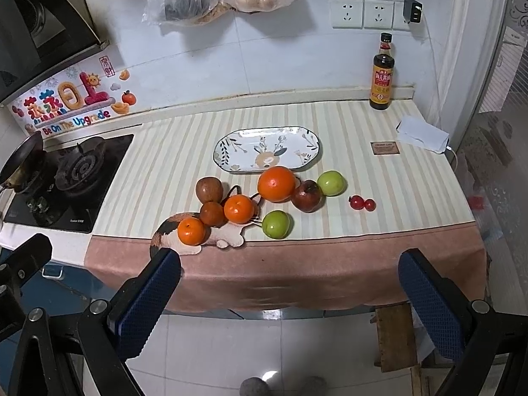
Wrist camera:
Measure the width of the dark apple at pixel x=306, y=197 from the image. (in mm)
Answer: around 59 mm
